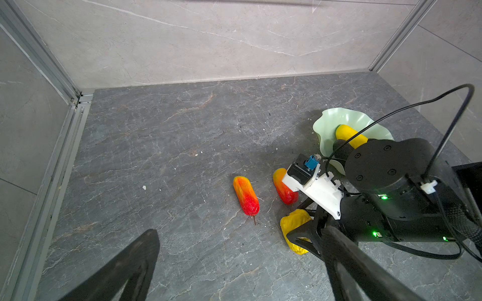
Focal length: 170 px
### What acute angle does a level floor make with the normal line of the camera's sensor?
56 degrees

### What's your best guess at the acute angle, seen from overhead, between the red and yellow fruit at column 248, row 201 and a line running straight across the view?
65 degrees

